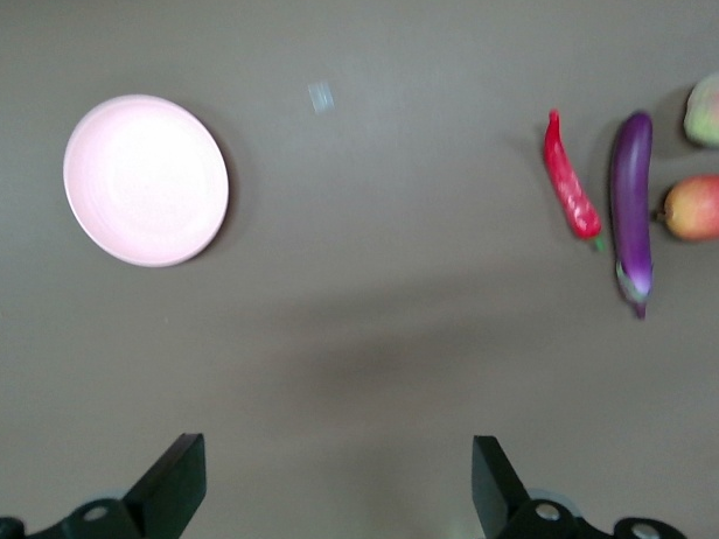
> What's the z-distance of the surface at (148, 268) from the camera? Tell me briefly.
591 mm, roughly.
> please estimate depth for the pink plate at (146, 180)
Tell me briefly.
Looks like 563 mm.
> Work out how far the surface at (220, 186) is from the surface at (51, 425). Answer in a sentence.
My estimate is 426 mm.
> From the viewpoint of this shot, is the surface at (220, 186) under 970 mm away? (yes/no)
Yes.
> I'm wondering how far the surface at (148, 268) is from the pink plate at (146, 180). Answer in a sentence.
They're about 114 mm apart.
